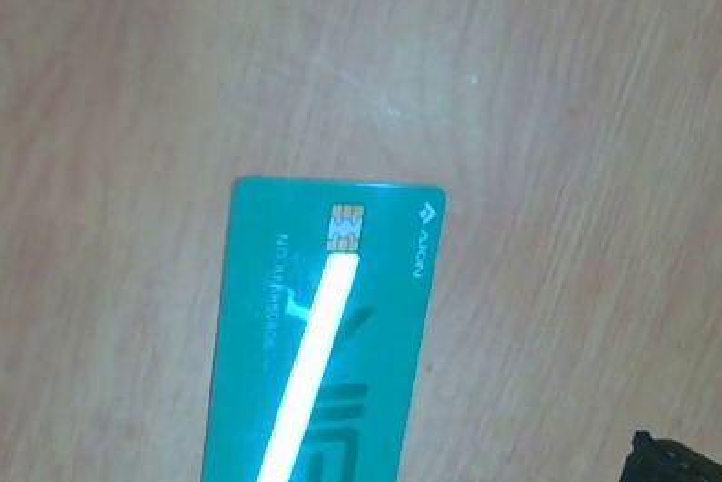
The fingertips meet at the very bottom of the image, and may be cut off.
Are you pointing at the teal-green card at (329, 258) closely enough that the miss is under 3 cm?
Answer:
Yep
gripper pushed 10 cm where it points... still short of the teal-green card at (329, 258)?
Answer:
Nope
